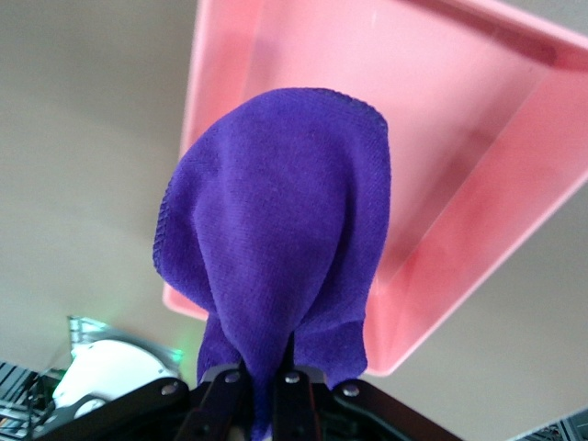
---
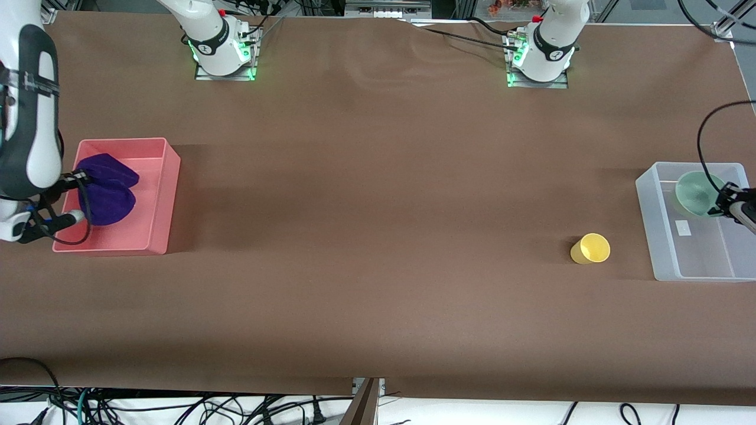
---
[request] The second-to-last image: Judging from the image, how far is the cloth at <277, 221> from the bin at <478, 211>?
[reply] 225 mm or so.
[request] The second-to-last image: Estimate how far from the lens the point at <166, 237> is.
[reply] It's roughly 150 mm from the lens.
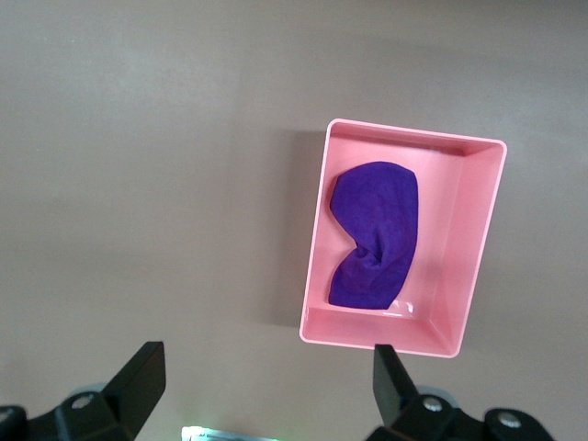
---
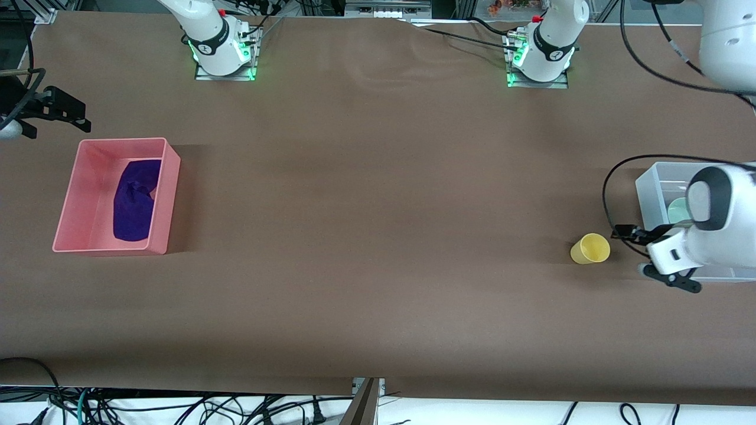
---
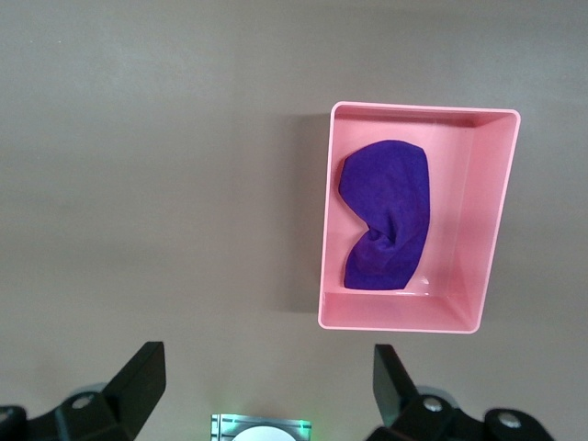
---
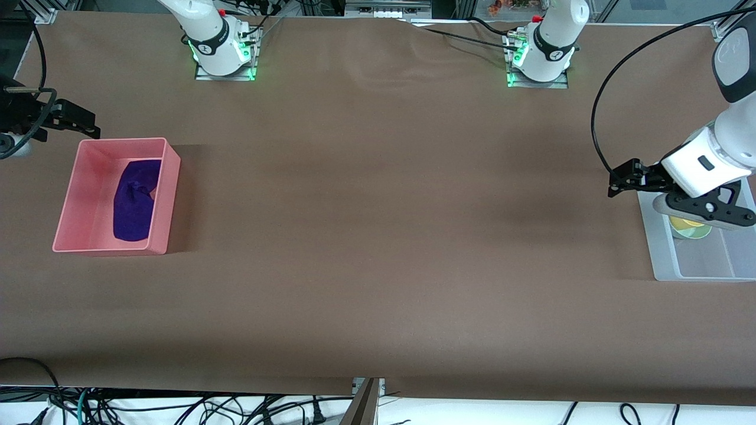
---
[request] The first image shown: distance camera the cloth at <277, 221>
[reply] The depth is 132 mm.
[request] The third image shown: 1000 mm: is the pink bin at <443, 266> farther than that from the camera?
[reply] Nope.
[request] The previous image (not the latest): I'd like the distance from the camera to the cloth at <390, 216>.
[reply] Its depth is about 540 mm.
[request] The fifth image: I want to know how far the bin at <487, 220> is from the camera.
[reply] Roughly 500 mm from the viewpoint.
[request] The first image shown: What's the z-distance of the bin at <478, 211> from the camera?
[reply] Around 293 mm.
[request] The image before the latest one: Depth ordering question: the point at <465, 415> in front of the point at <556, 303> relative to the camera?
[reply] Yep.
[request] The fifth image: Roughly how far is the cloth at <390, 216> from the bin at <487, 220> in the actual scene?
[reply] ~133 mm
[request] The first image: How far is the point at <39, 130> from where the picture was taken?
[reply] The point at <39, 130> sits about 366 mm away.
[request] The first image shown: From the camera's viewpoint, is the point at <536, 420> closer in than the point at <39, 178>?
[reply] Nope.
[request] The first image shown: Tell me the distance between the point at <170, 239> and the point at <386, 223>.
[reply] 91 mm
